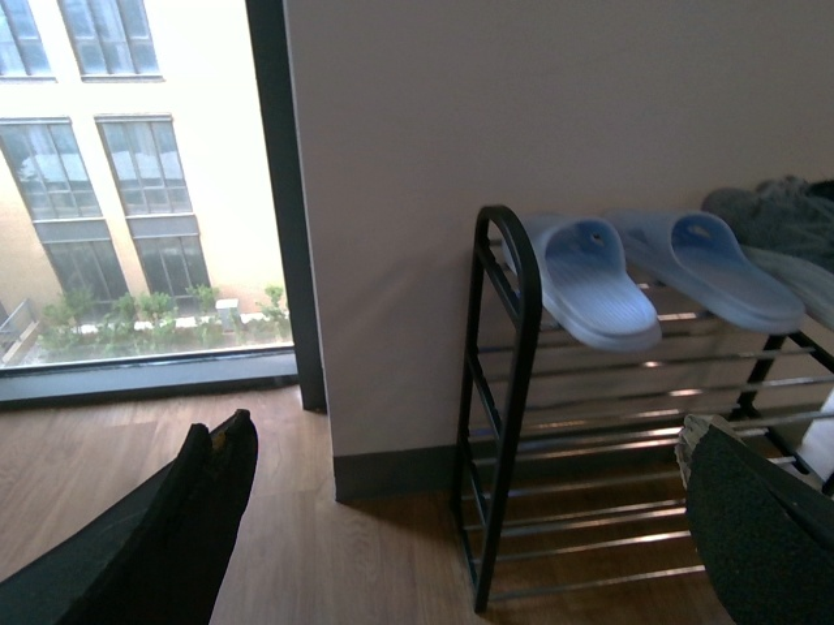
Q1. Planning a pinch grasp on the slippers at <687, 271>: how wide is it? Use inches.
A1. Around 3.2 inches.

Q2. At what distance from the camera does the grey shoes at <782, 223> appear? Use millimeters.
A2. Around 515 millimeters.

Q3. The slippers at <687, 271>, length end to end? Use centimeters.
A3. Around 19.6 centimeters.

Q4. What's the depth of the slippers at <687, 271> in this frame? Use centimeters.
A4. Around 50.1 centimeters.

